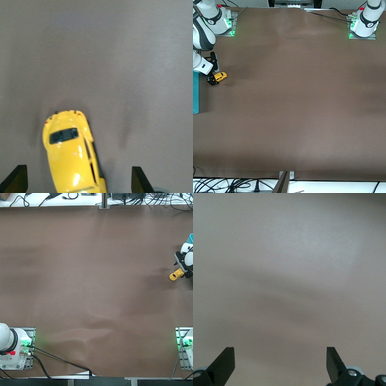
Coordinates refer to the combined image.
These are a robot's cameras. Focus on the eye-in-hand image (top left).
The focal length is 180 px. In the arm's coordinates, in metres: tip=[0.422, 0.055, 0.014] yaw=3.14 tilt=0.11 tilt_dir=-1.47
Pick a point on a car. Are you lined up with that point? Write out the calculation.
Car: pixel (71, 160)
Going straight down, the gripper lands at: (81, 170)
Offset right in the picture ≈ -0.008 m
Offset up in the picture ≈ 0.012 m
Picture right, in the arm's axes = (cos(yaw), sin(yaw)) = (cos(3.14), sin(3.14)) = (-1.000, 0.002)
Picture up, in the arm's axes = (-sin(yaw), cos(yaw)) = (-0.002, -1.000)
Move = offset right * picture right + offset up * picture up = -0.008 * (-1.000, 0.002) + 0.012 * (-0.002, -1.000) = (0.008, -0.012) m
Target = tip + move = (0.422, 0.055) + (0.008, -0.012) = (0.430, 0.043) m
Length of the move = sqrt(0.008^2 + (-0.012)^2) = 0.014 m
Lined up (within 0.02 m)? 0.014 < 0.02, so yes
